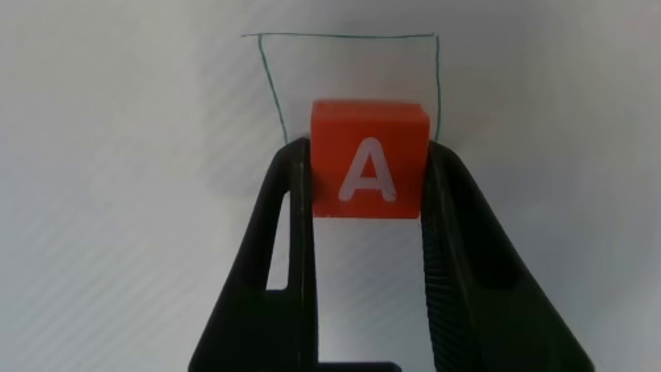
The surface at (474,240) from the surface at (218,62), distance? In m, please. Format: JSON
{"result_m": 0.081}

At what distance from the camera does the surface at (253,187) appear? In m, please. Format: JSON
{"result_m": 0.132}

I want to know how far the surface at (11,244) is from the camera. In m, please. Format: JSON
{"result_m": 0.142}

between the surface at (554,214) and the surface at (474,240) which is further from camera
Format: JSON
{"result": "surface at (554,214)"}

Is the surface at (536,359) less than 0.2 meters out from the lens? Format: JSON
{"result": true}

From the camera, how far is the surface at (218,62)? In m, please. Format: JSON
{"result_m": 0.117}

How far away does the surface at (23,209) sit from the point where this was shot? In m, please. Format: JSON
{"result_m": 0.137}

